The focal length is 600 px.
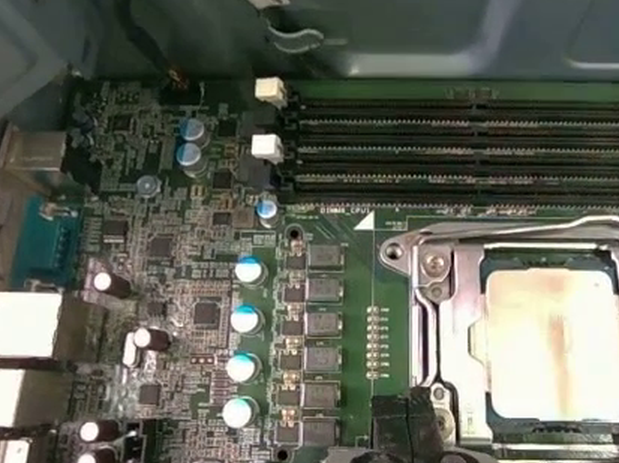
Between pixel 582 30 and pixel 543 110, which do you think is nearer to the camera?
pixel 582 30

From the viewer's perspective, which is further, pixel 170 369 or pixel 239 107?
pixel 239 107

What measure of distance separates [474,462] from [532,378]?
0.212 feet

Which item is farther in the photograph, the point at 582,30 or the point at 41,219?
the point at 41,219

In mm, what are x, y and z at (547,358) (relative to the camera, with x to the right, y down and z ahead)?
(69, 37, 169)

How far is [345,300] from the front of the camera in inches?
7.36

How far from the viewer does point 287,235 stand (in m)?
0.194

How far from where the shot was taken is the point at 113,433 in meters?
0.178

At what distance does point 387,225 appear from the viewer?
19.2 cm

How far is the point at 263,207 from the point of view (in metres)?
0.189

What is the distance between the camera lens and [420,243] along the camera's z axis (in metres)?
0.186

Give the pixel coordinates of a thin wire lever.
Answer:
[529,230]

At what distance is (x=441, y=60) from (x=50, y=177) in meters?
0.131

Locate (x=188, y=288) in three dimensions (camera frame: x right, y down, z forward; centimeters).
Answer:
(-3.8, 1.8, 19.3)

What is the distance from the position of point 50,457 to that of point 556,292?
155 millimetres

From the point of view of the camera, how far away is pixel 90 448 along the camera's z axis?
0.178 metres

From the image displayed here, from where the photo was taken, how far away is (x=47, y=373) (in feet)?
0.570

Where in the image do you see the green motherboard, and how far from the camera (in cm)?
(192,274), 19.4 cm

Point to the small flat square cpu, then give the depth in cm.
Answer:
(561, 342), 17.0 cm

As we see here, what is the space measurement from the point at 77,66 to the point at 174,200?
0.052 m
